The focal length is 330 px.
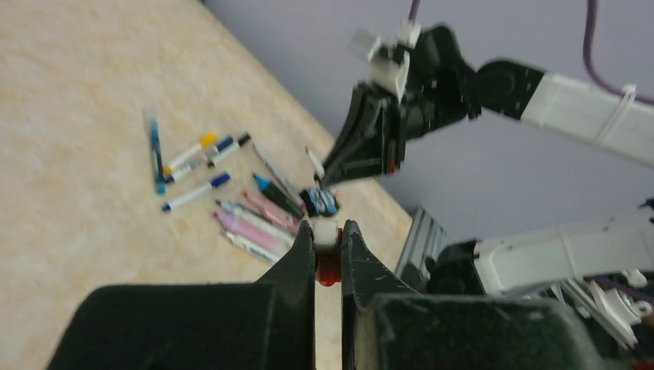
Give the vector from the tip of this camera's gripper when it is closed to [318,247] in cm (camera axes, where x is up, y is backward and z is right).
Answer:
(-0.4, 2.6, -0.5)

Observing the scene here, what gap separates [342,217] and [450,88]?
28.4 centimetres

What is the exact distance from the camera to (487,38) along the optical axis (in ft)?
2.014

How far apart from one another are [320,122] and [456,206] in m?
0.374

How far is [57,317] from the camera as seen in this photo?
263 millimetres

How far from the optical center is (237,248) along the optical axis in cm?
41.0

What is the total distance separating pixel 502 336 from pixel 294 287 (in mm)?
52

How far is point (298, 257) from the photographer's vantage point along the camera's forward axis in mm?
100

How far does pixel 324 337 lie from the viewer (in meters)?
0.412

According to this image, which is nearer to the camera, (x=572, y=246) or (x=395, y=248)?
(x=572, y=246)

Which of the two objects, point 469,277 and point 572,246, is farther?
point 469,277

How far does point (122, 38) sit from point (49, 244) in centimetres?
35.7

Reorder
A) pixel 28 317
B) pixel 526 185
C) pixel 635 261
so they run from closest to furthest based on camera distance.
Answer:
pixel 28 317 < pixel 635 261 < pixel 526 185

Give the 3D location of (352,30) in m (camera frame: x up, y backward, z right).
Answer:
(0.324, -0.696, 0.043)

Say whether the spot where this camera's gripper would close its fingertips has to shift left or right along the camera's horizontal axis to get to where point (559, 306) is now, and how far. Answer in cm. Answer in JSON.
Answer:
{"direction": "right", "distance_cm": 2.3}

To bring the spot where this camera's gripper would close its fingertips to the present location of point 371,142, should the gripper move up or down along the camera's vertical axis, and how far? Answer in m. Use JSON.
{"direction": "up", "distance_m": 0.068}

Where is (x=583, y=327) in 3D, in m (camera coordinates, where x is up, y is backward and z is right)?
(-0.014, -0.032, 0.024)

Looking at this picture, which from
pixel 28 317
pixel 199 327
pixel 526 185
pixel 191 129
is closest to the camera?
pixel 199 327

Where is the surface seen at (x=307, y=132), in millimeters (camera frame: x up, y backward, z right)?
(108, -683, -51)

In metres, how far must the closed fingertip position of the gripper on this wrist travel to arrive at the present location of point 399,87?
0.250

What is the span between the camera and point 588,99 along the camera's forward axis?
13.19 inches

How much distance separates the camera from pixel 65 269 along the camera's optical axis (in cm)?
28.5

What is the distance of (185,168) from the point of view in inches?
16.51

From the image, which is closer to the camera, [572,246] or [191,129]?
[572,246]

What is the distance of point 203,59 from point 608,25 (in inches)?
27.20

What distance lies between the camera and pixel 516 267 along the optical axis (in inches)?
16.27

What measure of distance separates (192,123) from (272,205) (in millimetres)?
170
